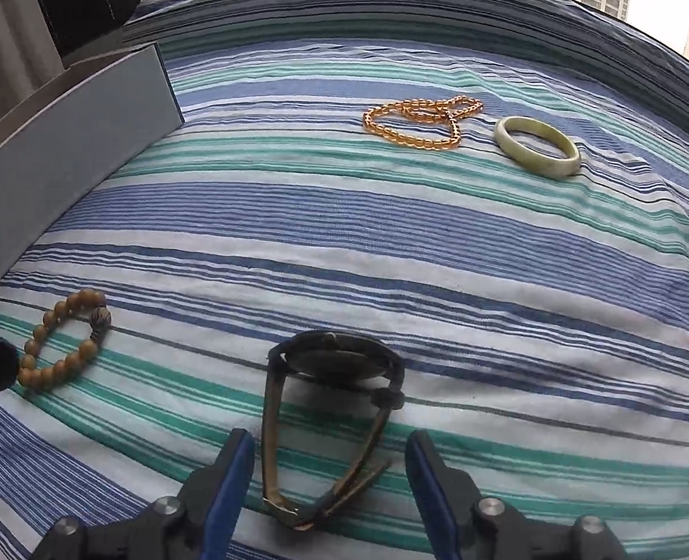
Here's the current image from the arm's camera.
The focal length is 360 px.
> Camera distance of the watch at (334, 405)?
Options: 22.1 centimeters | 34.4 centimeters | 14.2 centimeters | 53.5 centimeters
14.2 centimeters
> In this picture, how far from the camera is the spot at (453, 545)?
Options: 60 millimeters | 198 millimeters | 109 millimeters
60 millimeters
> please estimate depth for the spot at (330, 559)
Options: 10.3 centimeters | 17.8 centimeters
10.3 centimeters
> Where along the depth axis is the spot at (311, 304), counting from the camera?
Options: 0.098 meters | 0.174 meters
0.174 meters
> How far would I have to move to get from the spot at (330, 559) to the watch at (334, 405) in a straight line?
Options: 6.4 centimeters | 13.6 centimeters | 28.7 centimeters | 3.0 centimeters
6.4 centimeters
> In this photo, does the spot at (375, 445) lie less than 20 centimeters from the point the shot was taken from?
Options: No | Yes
Yes
